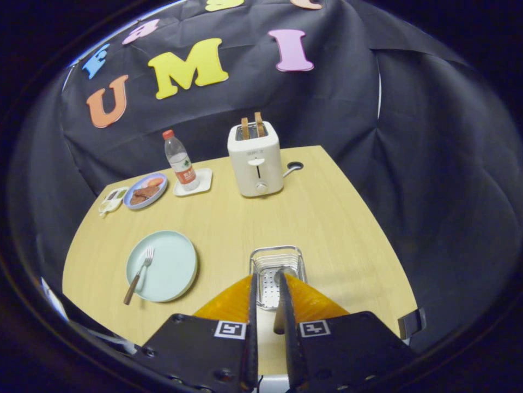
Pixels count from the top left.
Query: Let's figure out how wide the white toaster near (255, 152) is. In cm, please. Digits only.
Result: 11.7
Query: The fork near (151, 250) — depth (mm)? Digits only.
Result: 350
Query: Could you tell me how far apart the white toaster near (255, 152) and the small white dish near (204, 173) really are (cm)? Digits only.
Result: 31.5
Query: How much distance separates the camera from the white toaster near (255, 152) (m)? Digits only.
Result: 0.380
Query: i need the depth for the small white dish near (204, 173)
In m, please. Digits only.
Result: 0.616
